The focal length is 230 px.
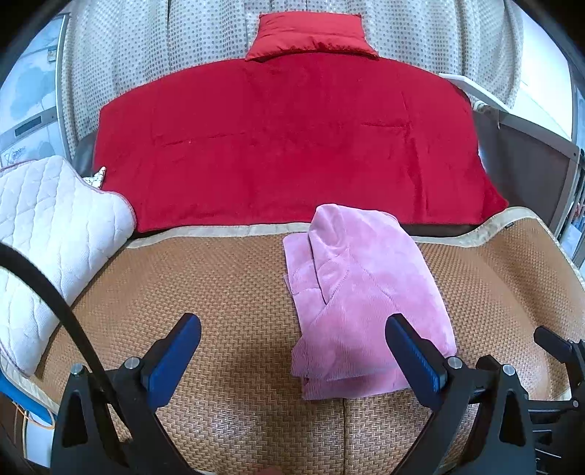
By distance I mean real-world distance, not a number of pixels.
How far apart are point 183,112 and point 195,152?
0.155m

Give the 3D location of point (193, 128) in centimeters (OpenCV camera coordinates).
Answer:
(-30.5, -38.5, 58.7)

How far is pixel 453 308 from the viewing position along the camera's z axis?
313 mm

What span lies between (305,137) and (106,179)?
0.781 meters

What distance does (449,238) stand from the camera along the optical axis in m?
0.545

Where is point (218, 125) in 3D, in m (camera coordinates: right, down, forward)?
(-0.218, -0.377, 0.584)

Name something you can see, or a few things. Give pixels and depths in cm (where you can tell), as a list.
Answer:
- red pillow (311, 35)
- pink corduroy garment (361, 292)
- white quilted cushion (48, 234)
- woven mat (219, 292)
- red blanket (292, 145): 57.9 cm
- dotted curtain (146, 44)

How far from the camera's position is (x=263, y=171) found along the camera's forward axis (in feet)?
2.000

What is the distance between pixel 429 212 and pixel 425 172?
0.378 feet

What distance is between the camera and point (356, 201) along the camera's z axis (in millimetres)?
578

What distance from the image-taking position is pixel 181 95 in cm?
54.9

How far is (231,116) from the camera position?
57.4cm

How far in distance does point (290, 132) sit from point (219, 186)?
0.854 feet

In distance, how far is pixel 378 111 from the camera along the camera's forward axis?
0.506 metres

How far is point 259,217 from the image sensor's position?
0.634m
